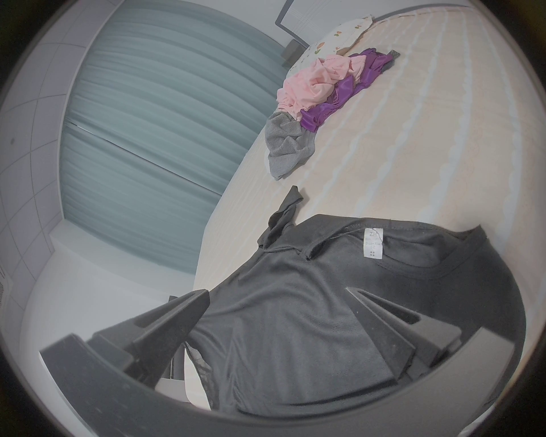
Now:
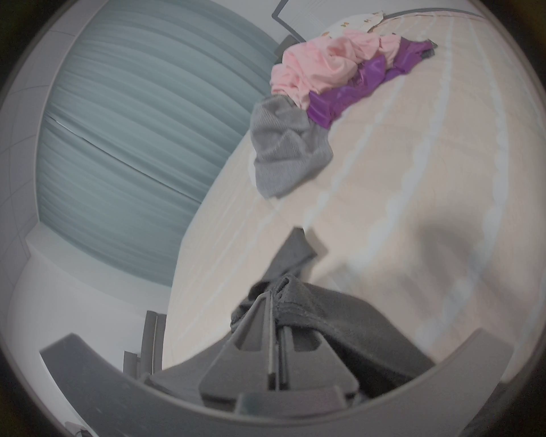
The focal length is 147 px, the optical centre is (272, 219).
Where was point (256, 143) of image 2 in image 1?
[269, 145]
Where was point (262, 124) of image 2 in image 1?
[272, 133]
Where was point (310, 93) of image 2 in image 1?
[301, 110]
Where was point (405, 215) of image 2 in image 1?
[340, 175]
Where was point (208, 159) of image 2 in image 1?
[226, 156]
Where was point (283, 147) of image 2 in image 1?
[285, 147]
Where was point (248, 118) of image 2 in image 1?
[261, 120]
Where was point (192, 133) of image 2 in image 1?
[211, 133]
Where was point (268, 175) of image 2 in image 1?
[277, 164]
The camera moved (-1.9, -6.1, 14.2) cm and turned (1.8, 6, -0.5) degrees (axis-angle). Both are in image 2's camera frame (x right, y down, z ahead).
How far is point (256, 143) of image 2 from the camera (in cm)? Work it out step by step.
Same point in image 1: (269, 145)
Lens distortion: small
Without the rotation = (269, 145) rotated by (-1.8, -6, 0.5) degrees = (254, 150)
Disparity in y = 150 − 143 = 7 px, too small to triangulate
Depth ≈ 21.2 cm
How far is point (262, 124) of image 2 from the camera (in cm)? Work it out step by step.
Same point in image 1: (272, 133)
Lens distortion: too large to triangulate
Depth ≈ 19.5 cm
